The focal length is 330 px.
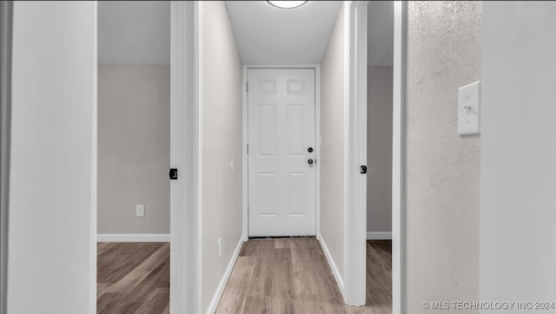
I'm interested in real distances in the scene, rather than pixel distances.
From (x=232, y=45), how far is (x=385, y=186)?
2349 mm

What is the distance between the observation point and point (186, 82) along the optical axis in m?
1.67

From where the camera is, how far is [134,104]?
3768mm

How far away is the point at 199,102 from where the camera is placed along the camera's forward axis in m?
1.72

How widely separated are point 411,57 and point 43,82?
990 millimetres

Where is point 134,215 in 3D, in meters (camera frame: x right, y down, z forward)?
(-1.64, 0.67, 3.79)

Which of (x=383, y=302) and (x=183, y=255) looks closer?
(x=183, y=255)

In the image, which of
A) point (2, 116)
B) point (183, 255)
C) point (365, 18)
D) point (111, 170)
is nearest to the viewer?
point (2, 116)

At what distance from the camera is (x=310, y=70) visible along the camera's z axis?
13.1 ft

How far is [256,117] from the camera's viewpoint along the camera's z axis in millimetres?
3980

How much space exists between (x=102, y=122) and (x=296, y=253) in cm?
262

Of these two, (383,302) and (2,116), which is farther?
(383,302)

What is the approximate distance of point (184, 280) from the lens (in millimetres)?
1647

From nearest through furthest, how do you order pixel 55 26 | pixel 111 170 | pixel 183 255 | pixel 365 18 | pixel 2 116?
pixel 2 116 < pixel 55 26 < pixel 183 255 < pixel 365 18 < pixel 111 170

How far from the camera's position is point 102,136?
376 cm

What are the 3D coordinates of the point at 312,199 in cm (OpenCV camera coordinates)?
(42, 52, 402)

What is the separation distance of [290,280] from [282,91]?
2229mm

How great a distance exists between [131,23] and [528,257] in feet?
11.8

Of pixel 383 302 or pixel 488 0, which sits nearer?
pixel 488 0

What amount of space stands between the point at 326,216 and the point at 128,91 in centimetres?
260

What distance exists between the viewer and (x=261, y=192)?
400cm

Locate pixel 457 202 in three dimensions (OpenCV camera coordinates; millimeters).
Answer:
(450, 113, 832)

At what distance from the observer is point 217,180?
2.30 metres
